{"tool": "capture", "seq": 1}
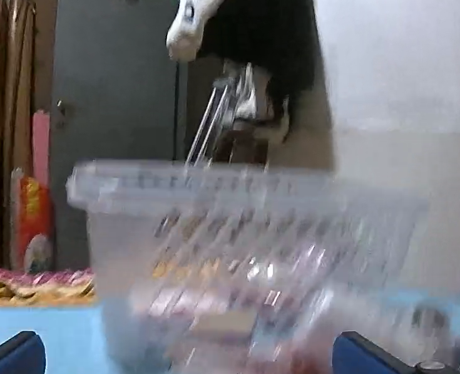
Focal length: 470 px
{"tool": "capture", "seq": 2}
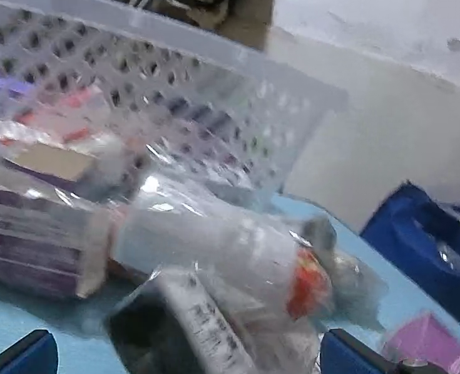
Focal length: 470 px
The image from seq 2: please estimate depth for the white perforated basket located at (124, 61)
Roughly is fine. 24 cm
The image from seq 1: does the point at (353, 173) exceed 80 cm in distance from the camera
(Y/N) Y
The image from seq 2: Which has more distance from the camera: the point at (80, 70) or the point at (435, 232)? the point at (435, 232)
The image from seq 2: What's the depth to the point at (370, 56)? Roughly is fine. 98 cm
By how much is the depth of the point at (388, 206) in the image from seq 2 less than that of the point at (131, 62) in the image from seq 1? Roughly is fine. 189 cm
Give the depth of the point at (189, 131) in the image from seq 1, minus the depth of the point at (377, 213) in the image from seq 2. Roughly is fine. 199 cm
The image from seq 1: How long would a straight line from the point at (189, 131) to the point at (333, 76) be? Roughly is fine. 151 cm
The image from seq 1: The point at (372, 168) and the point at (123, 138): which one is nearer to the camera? the point at (372, 168)
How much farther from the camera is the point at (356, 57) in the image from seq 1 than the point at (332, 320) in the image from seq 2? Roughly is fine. 99 cm
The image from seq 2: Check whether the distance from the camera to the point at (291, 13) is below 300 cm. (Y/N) Y
